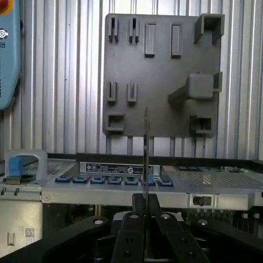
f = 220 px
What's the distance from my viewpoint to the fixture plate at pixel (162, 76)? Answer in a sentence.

In this image, the depth of the fixture plate at pixel (162, 76) is roughly 15.3 in.

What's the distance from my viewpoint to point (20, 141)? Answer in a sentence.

In this image, the depth of point (20, 141) is roughly 15.3 in.

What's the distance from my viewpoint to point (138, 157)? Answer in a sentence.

In this image, the depth of point (138, 157) is roughly 15.2 in.

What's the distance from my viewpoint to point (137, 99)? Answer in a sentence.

In this image, the depth of point (137, 99) is roughly 15.4 in.

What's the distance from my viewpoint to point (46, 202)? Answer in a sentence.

In this image, the depth of point (46, 202) is roughly 8.9 in.

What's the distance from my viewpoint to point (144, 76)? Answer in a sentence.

In this image, the depth of point (144, 76) is roughly 15.3 in.

